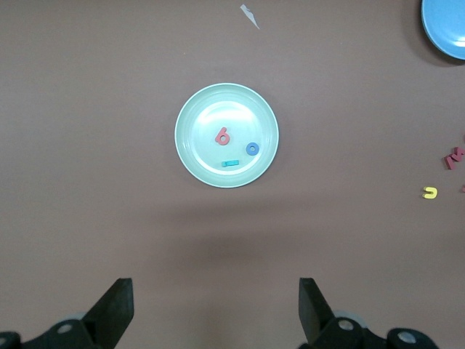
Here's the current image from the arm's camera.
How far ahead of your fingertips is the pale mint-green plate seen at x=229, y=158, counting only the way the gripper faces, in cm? 40.1
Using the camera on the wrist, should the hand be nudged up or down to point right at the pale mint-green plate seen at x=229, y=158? up
